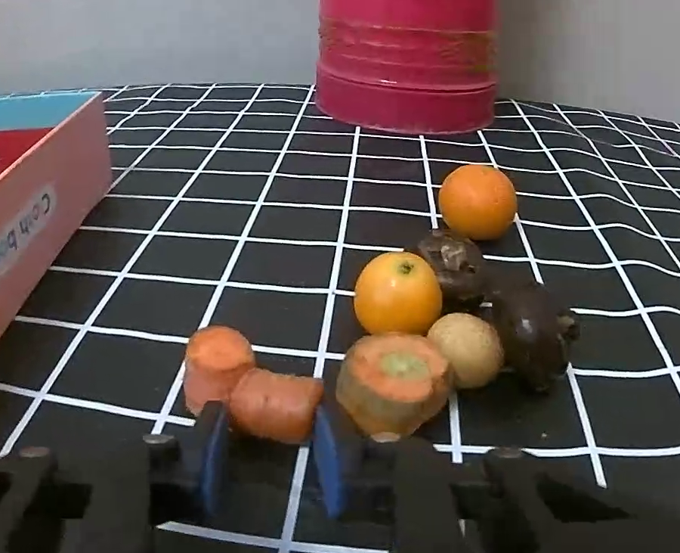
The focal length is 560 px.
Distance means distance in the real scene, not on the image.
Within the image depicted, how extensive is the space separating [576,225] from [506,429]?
0.157 meters

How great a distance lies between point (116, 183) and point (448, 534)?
290 mm

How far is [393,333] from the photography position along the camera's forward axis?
0.551ft

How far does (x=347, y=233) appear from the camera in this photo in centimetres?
26.4

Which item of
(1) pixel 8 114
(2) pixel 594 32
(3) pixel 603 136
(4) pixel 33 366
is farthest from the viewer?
(2) pixel 594 32

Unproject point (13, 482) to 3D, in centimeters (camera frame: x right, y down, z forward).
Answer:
(-5.2, 3.3, 7.5)

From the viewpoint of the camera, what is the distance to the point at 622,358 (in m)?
0.194

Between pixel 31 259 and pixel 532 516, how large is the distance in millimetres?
210

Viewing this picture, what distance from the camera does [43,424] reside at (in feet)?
0.512

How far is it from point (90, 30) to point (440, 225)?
0.430m

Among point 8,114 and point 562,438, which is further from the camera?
point 8,114

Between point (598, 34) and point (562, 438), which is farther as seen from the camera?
point (598, 34)

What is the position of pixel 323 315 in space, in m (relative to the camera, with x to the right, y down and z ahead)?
(-0.006, 0.014, 0.212)

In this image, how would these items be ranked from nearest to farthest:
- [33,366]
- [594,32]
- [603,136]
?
[33,366], [603,136], [594,32]

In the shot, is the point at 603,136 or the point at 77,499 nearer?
the point at 77,499

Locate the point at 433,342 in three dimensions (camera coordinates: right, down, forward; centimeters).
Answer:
(2.9, 2.0, 17.1)

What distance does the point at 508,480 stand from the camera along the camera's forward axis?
0.285 feet

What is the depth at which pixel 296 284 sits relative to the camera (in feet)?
0.749

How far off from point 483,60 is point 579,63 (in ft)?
0.552

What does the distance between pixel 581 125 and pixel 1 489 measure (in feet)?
1.555

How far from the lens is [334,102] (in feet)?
1.331

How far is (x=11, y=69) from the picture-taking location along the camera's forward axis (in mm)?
511

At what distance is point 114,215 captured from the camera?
275 mm
